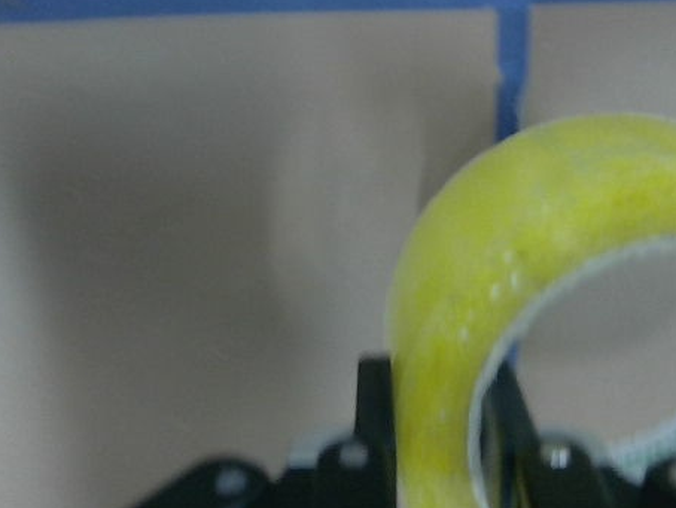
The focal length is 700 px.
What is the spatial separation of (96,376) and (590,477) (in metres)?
0.187

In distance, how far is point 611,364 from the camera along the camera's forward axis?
25.3 cm

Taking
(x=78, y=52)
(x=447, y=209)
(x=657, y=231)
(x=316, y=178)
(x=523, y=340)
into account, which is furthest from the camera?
(x=523, y=340)

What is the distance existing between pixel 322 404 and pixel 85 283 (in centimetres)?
9.0

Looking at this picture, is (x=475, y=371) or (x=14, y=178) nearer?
(x=475, y=371)

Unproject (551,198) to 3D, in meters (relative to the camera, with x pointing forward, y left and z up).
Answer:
(0.125, -0.039, 0.010)

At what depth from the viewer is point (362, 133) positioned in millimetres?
223

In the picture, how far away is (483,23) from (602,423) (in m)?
0.156

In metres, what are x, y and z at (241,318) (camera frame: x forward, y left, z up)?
(0.245, 0.033, -0.022)

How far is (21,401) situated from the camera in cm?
24.4

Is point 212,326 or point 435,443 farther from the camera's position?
point 212,326

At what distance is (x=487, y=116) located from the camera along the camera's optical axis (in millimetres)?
222

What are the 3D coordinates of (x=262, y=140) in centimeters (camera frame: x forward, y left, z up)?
(22.2, 2.4, 3.6)

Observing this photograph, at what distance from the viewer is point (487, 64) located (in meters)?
0.216

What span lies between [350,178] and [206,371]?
86mm

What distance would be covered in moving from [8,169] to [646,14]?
0.205 m

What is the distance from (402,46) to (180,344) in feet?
0.411

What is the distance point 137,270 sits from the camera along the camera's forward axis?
237 mm

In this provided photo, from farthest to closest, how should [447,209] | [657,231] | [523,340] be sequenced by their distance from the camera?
[523,340], [447,209], [657,231]

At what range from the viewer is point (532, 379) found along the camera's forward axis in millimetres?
256

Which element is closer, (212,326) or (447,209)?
(447,209)

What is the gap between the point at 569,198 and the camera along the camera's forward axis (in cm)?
12.3

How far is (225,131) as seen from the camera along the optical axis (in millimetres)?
218
